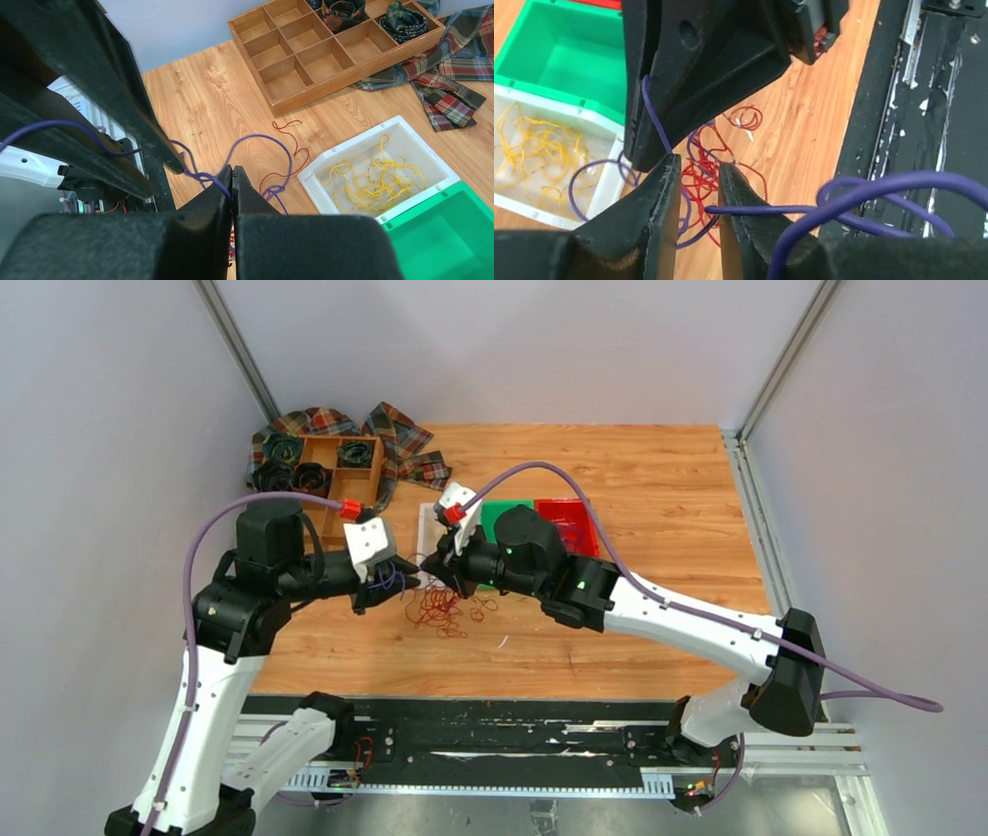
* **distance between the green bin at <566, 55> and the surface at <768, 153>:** 11.6 inches
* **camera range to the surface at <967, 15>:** 20.4 inches
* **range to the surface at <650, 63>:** 5.7 inches
